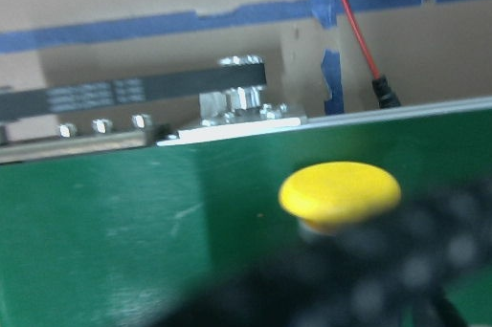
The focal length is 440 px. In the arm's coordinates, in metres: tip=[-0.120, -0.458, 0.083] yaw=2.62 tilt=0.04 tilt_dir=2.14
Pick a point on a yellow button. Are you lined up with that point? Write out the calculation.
Yellow button: pixel (331, 195)
Spot straight below the gripper: (311, 226)
Gap right in the picture ≈ 0.002 m
Gap up in the picture ≈ 0.039 m
Picture right, in the arm's axes = (cos(yaw), sin(yaw)) = (cos(2.62), sin(2.62)) = (-0.867, 0.498)
Picture up, in the arm's axes = (-sin(yaw), cos(yaw)) = (-0.498, -0.867)
Move = gap right × picture right + gap up × picture up = 0.002 × (-0.867, 0.498) + 0.039 × (-0.498, -0.867) = (-0.021, -0.033) m
Goal = tip + move = (-0.120, -0.458) + (-0.021, -0.033) = (-0.141, -0.491) m
Distance to move = √((-0.021)² + (-0.033)²) = 0.039 m
Lined up (within 0.02 m)? 0.039 ≥ 0.02, so no
